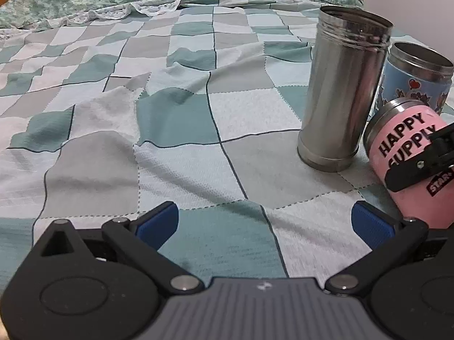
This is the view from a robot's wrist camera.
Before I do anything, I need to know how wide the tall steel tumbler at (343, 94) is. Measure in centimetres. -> Probably around 6.0 cm.
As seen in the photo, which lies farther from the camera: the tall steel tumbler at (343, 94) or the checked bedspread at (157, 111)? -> My answer is the checked bedspread.
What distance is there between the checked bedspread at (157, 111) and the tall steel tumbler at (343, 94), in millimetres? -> Roughly 211 mm.
